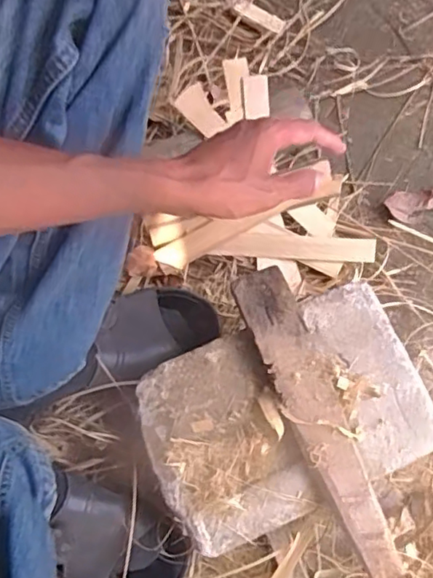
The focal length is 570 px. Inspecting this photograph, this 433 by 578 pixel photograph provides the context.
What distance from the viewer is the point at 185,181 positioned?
1.426 feet

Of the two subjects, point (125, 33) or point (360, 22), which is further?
point (360, 22)

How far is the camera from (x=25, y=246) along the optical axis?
51.9cm

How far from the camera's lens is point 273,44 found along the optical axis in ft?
2.73

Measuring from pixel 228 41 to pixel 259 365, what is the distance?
479mm

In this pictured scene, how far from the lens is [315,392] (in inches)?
21.57

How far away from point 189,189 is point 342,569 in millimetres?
432

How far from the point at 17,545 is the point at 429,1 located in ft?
2.83

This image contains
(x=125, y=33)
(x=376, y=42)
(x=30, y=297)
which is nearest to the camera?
(x=125, y=33)

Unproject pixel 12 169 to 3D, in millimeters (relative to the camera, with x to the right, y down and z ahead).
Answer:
(-133, -75, 406)

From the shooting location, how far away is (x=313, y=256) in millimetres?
702

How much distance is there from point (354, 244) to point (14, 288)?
1.286ft

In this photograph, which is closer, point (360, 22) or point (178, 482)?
point (178, 482)

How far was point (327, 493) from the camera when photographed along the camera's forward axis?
20.96 inches

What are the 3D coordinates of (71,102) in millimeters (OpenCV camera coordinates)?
(-99, -126, 434)

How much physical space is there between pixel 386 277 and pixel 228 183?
342mm

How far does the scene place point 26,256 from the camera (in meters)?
0.52

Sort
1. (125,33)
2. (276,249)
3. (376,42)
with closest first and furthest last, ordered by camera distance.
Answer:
(125,33)
(276,249)
(376,42)

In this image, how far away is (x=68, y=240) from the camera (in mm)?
503

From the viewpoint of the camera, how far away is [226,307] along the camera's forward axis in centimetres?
69.9

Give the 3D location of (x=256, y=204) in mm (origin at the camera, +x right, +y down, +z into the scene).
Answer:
(32, -62, 453)

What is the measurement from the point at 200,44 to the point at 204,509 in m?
0.62
